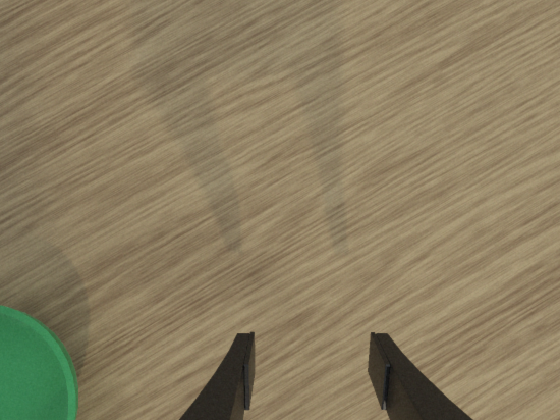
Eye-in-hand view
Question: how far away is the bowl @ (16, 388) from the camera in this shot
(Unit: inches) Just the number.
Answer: 5.6

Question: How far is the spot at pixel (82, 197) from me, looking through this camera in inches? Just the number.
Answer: 6.0

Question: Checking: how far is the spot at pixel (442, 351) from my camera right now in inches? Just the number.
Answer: 5.5

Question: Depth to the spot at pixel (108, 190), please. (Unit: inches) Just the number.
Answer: 6.0

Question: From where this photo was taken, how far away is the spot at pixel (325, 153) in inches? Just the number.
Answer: 6.0

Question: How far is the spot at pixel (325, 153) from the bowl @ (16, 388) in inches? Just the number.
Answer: 7.1

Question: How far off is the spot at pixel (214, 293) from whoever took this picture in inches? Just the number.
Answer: 5.8

